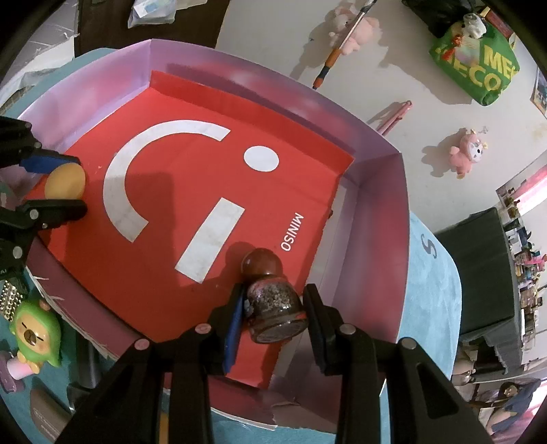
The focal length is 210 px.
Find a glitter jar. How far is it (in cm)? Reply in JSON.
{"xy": [276, 316], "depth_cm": 8.9}
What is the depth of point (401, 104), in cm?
68.3
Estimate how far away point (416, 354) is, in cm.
5.4
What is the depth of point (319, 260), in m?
0.16
